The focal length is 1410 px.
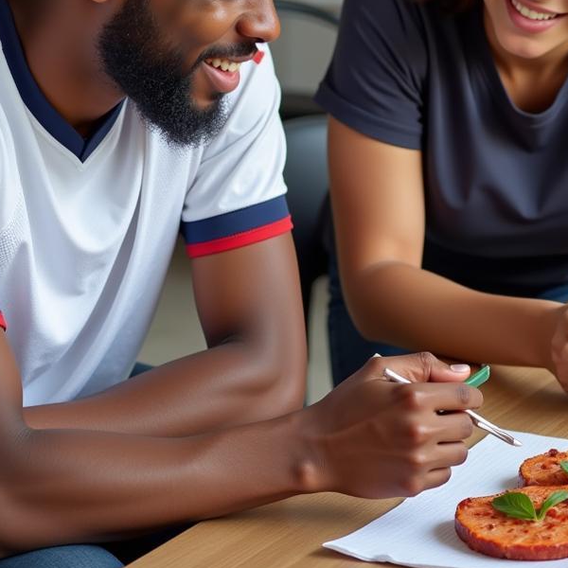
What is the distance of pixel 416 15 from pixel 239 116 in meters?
0.42

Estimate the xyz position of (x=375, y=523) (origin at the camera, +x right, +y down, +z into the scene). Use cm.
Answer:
(7, 19, 116)

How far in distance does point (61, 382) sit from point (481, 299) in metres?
0.49

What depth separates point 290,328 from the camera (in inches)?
60.8

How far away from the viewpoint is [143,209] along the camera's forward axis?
1526mm

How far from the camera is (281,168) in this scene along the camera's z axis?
164 cm

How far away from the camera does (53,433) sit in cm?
122

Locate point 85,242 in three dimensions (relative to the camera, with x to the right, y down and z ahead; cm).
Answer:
(-21, -4, 148)

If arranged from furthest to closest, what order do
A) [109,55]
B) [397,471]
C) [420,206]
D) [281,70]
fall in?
[281,70]
[420,206]
[109,55]
[397,471]

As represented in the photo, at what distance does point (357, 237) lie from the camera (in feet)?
5.89

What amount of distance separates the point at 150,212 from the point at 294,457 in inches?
17.1

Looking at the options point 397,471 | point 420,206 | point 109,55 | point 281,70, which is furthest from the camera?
point 281,70

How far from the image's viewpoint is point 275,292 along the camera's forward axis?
1.55 m

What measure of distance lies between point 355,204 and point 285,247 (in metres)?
0.24

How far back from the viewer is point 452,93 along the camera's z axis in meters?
1.89

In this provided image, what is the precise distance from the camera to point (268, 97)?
1622mm

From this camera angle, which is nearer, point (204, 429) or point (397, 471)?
point (397, 471)

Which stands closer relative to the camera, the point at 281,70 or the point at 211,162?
the point at 211,162

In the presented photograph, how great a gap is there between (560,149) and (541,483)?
83 centimetres

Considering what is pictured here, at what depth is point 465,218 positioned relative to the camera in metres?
1.94

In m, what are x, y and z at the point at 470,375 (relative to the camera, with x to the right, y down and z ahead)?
(0.19, 0.09, 1.42)

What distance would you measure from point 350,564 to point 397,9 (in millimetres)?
995

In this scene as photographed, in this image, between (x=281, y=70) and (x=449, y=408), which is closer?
(x=449, y=408)
